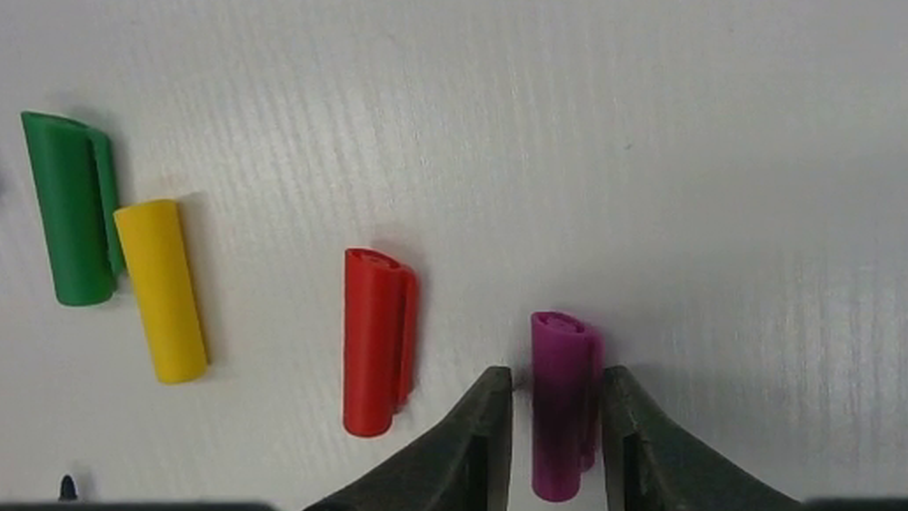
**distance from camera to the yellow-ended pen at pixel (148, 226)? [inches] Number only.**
5.7

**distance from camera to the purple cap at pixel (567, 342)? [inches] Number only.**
5.5

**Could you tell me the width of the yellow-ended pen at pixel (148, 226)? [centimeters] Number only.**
1.1

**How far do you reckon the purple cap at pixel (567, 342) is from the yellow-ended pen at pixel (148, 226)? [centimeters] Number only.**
9.2

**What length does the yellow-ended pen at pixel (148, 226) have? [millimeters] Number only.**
40

